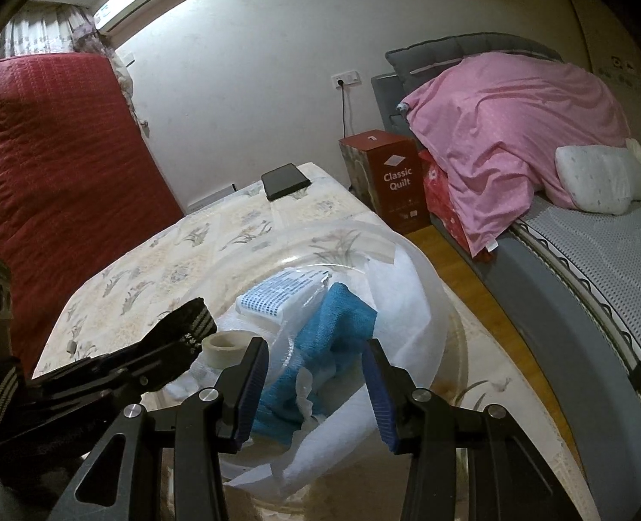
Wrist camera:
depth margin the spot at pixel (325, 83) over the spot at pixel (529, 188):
0.79 metres
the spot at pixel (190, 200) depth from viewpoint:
1.76 metres
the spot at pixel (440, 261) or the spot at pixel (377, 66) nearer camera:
the spot at pixel (440, 261)
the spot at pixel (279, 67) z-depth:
1.33 metres
